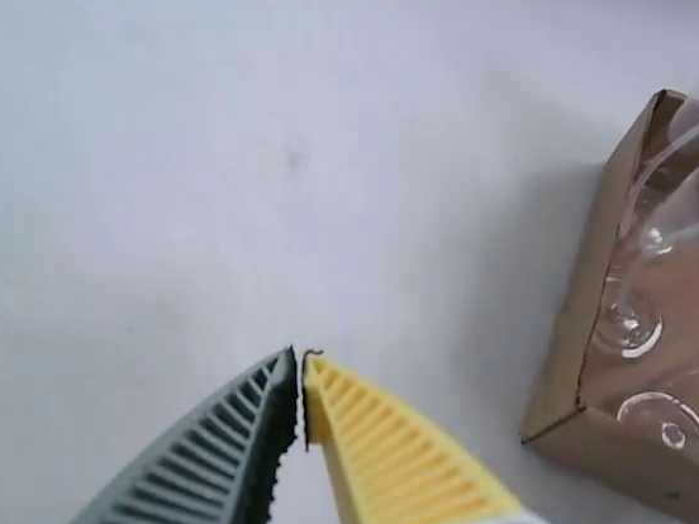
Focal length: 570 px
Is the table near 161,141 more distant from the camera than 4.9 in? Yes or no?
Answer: yes
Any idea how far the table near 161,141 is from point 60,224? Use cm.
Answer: approx 6.1 cm
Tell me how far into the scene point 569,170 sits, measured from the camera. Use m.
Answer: I'd say 0.288 m.
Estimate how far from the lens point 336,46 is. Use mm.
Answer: Somewhere near 314 mm.
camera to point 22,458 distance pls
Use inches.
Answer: That's 7.9 in.
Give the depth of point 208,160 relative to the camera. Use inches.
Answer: Estimated at 10.7 in.
